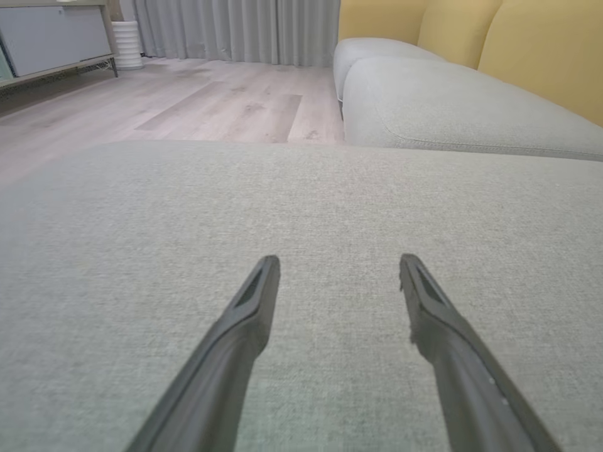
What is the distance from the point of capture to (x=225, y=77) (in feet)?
8.695

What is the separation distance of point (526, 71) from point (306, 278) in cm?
125.8

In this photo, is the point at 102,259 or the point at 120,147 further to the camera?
the point at 120,147

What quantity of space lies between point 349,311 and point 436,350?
0.300 feet

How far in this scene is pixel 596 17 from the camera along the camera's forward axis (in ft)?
2.323

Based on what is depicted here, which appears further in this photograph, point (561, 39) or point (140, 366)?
point (561, 39)

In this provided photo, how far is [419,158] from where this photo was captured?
348 millimetres

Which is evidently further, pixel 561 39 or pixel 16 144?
pixel 16 144

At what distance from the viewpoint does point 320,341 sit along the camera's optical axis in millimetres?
151

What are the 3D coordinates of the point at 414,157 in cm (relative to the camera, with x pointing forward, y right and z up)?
(34.8, 13.1, 7.9)

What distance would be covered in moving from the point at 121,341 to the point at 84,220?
0.424 ft

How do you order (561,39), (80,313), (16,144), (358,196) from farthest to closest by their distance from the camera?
(16,144)
(561,39)
(358,196)
(80,313)

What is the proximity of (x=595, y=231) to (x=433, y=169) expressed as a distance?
15.0 cm

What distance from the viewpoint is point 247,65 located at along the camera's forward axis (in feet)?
10.473

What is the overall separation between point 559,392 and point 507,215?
147mm

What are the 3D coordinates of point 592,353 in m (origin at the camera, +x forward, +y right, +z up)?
(0.135, 0.149, -0.065)

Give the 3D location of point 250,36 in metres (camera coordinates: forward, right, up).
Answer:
(3.257, -0.512, 1.925)

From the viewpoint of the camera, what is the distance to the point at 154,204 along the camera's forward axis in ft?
0.848

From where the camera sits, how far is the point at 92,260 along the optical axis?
0.675ft

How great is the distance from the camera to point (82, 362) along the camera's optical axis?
0.149 m

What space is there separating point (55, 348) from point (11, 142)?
1.693 m

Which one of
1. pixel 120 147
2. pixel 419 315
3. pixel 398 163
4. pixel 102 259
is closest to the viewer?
pixel 419 315

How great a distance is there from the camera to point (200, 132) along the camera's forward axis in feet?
4.971
